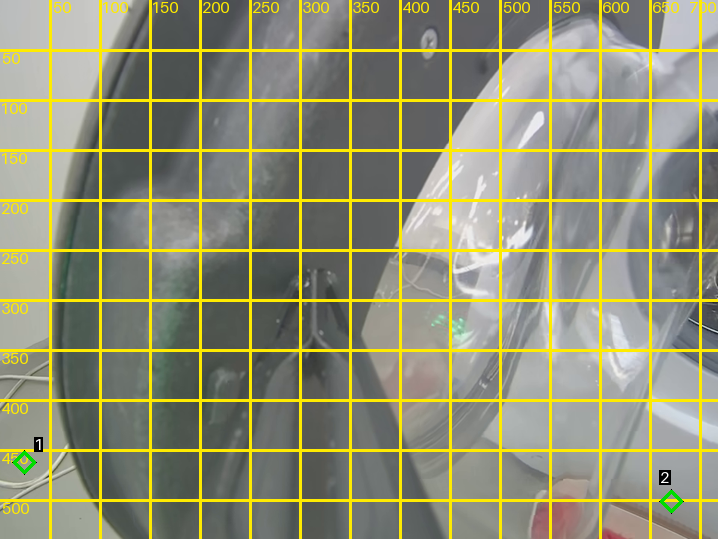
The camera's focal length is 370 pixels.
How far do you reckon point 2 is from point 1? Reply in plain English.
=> The real-world distance between point 2 and point 1 is approximately 100.6 cm.
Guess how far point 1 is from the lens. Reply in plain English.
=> From the viewpoint of this photo, point 1 is 56.8 cm away.
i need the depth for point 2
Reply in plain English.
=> The range from the camera to point 2 is 52.3 cm.
